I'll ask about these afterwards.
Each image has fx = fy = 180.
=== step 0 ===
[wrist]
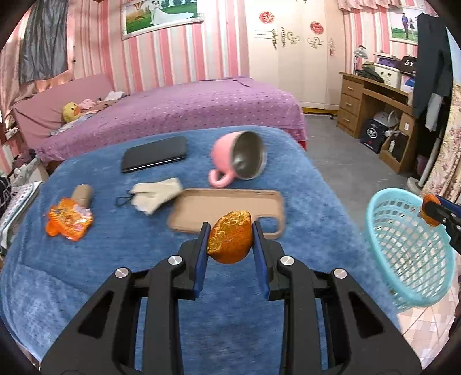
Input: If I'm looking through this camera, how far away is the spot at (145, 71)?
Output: The camera sees the spot at (145, 71) at a depth of 2.203 m.
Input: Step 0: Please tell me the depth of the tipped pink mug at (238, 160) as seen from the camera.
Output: Measured from the camera, the tipped pink mug at (238, 160) is 0.325 m away.
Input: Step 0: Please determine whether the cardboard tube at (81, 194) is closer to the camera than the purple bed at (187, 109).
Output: yes
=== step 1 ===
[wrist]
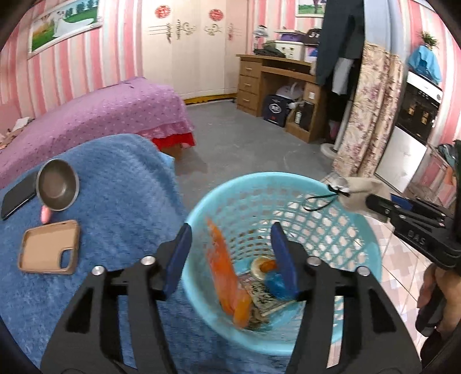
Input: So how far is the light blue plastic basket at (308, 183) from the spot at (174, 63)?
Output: The real-world distance between the light blue plastic basket at (308, 183) and the spot at (174, 63) is approximately 2.337 m.
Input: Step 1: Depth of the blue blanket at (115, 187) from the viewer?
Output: The blue blanket at (115, 187) sits 0.225 m from the camera.
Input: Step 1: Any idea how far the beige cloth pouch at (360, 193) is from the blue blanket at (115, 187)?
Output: As the crow flies, the beige cloth pouch at (360, 193) to the blue blanket at (115, 187) is 0.329 m.
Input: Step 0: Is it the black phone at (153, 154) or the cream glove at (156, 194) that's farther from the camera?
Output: Checking the black phone at (153, 154) against the cream glove at (156, 194), the farther from the camera turns out to be the black phone.
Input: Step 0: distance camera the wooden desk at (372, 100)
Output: The camera depth at the wooden desk at (372, 100) is 1.325 m.
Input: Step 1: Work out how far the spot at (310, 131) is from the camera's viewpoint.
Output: Measured from the camera, the spot at (310, 131) is 1.436 m away.
